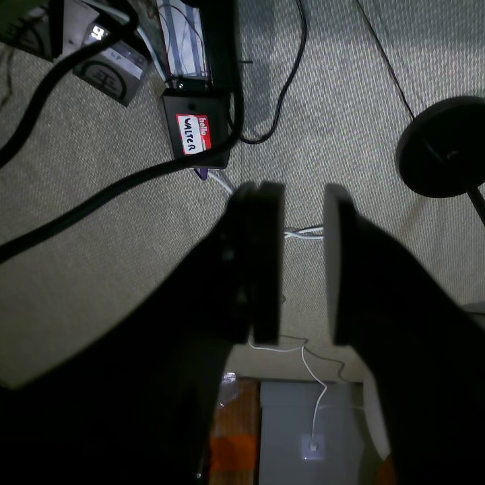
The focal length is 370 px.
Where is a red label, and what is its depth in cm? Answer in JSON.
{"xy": [194, 132], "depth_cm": 61.0}
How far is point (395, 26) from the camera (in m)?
0.585
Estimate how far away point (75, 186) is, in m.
0.786
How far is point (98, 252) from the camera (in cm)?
93.2
